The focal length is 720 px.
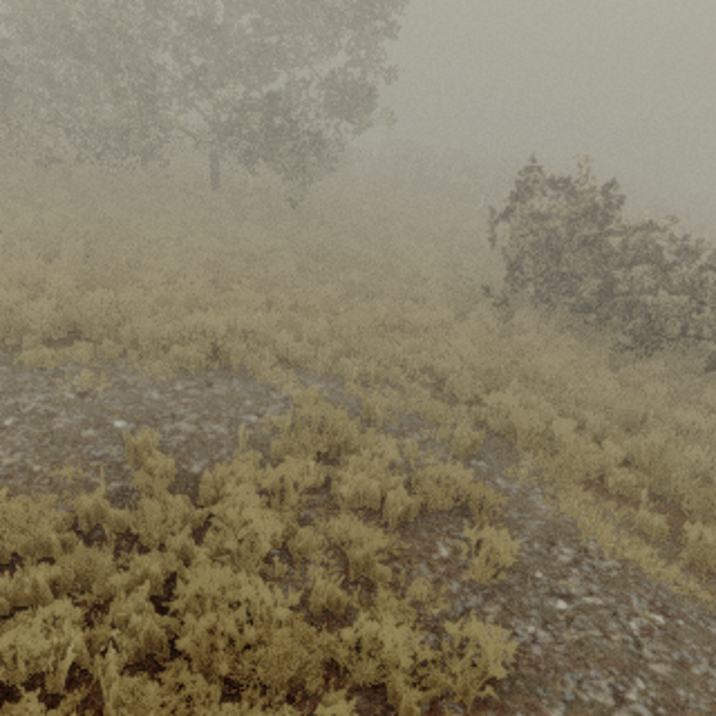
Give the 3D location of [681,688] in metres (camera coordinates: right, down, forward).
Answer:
(3.02, 3.09, 6.29)

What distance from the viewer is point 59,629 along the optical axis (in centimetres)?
543

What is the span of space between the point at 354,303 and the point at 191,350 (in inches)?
199

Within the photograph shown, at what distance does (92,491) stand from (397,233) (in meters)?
17.9

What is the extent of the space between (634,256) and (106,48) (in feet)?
49.0

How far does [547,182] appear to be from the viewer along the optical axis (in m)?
16.0

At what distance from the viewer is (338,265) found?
59.5 ft

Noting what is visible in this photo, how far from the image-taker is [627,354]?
1518 centimetres

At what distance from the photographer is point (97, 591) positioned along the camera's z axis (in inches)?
241

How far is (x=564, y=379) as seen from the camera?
12.7 m

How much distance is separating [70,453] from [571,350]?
10362 mm

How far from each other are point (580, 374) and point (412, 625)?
351 inches

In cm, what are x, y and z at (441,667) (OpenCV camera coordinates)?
(75, 277, 605)

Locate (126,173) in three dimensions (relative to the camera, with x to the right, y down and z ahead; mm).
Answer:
(-7861, -6101, 25487)

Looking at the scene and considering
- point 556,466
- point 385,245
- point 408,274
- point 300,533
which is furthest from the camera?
point 385,245

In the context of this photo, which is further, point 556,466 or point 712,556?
point 556,466

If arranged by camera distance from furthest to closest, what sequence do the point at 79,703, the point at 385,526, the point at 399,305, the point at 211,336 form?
the point at 399,305, the point at 211,336, the point at 385,526, the point at 79,703

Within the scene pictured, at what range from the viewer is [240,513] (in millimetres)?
7384

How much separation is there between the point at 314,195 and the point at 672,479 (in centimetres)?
2061

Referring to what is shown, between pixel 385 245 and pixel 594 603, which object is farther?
pixel 385 245
